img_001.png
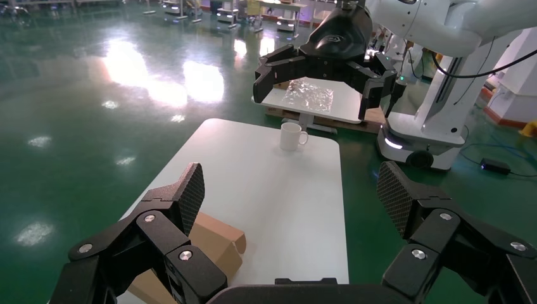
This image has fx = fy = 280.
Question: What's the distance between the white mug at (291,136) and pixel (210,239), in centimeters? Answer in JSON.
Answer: {"estimate_cm": 55.4}

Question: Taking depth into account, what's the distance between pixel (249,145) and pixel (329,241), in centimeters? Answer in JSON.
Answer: {"estimate_cm": 50.9}

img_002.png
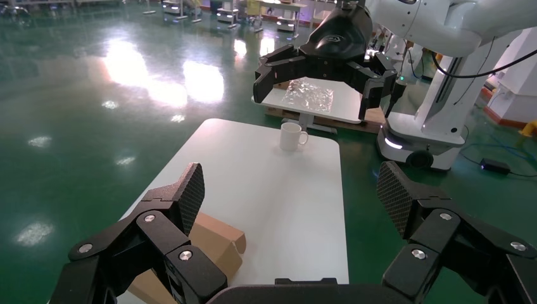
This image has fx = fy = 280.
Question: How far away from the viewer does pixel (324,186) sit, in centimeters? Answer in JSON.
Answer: {"estimate_cm": 90.6}

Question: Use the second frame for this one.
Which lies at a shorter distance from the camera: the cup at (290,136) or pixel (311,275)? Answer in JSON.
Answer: {"estimate": "pixel (311,275)"}

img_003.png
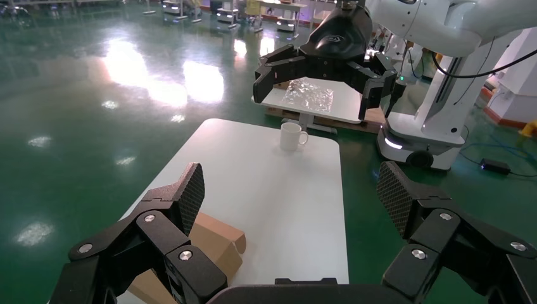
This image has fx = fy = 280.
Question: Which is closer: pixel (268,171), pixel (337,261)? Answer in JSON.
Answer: {"estimate": "pixel (337,261)"}

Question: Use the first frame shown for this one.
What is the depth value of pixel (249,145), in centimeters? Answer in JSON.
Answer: {"estimate_cm": 108.6}

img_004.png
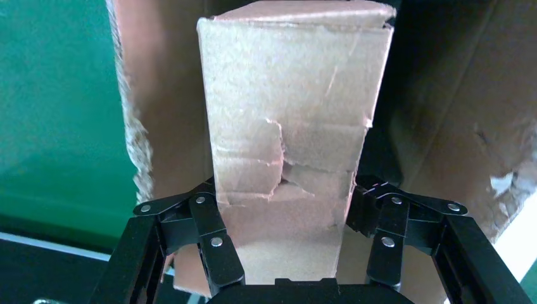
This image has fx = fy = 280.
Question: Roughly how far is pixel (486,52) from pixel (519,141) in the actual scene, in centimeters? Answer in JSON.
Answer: {"estimate_cm": 9.8}

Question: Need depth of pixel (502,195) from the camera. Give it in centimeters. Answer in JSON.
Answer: {"estimate_cm": 20.2}

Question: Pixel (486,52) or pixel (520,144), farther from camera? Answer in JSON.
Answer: {"estimate": "pixel (486,52)"}

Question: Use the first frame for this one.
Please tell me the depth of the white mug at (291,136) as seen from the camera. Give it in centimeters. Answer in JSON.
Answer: {"estimate_cm": 104.8}

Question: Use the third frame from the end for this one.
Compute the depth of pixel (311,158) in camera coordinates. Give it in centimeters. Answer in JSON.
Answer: {"estimate_cm": 104.8}

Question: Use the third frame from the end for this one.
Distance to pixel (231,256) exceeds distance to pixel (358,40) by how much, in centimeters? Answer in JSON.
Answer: {"estimate_cm": 28.2}

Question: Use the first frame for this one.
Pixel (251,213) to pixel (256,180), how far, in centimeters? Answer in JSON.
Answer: {"estimate_cm": 15.5}

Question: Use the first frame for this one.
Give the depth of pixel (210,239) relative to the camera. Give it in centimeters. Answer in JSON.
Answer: {"estimate_cm": 60.7}

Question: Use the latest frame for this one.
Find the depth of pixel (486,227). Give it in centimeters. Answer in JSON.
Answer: {"estimate_cm": 21.3}

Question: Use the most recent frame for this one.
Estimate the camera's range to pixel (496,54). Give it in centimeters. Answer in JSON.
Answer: {"estimate_cm": 23.4}

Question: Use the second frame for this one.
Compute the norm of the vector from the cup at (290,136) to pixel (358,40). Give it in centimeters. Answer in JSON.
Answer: {"estimate_cm": 73.3}

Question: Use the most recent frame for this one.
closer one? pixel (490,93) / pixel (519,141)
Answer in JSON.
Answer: {"estimate": "pixel (519,141)"}

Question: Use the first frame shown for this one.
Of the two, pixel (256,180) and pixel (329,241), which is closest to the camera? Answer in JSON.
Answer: {"estimate": "pixel (329,241)"}

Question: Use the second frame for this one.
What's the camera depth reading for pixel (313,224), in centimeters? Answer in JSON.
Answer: {"estimate_cm": 76.7}

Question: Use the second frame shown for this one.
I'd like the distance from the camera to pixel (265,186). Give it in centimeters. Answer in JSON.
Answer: {"estimate_cm": 88.4}

